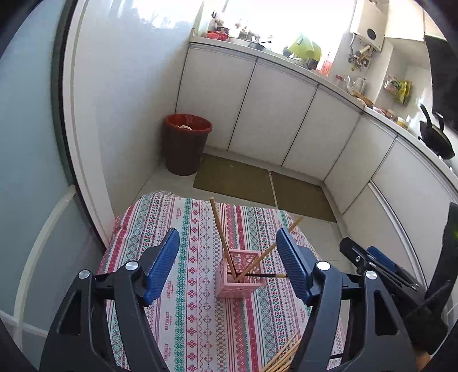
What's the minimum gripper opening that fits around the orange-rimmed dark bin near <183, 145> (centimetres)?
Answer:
22.7 cm
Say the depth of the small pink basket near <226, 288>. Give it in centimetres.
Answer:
28.7 cm
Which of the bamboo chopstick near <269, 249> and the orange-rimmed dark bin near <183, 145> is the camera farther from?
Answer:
the orange-rimmed dark bin
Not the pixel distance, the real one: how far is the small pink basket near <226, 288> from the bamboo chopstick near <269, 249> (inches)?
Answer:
4.2 in
